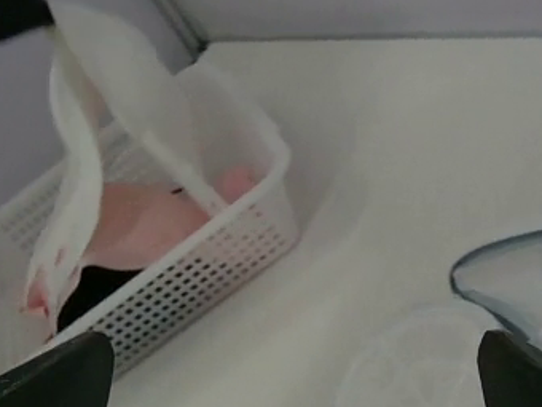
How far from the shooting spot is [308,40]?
838 mm

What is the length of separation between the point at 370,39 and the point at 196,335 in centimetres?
44.7

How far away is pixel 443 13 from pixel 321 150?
21.3 cm

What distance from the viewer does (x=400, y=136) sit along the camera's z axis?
62.2cm

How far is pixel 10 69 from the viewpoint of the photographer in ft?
2.794

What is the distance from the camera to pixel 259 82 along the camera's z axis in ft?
2.715

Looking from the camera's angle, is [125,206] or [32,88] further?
[32,88]

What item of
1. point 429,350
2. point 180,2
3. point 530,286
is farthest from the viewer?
point 180,2

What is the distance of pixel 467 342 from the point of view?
40.0 centimetres

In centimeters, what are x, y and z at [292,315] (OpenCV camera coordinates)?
(1.9, 9.7, 53.8)

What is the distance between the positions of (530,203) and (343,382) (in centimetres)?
20.8

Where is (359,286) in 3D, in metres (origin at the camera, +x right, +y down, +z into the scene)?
(0.075, 0.070, 0.522)

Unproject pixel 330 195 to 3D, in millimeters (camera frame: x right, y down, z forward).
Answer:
(59, -7, 616)

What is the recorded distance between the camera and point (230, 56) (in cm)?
91.2

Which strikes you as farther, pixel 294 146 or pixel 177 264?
pixel 294 146

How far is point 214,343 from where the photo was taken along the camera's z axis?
0.562m

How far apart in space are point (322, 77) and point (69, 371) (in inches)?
26.41

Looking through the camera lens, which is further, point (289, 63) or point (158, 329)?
point (289, 63)

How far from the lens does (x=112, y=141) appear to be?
70.2cm

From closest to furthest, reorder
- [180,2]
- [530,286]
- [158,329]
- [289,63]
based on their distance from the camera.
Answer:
[530,286] < [158,329] < [289,63] < [180,2]

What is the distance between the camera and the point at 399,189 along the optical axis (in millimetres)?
574

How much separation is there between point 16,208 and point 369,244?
1.316ft

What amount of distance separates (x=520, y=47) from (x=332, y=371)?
375 mm
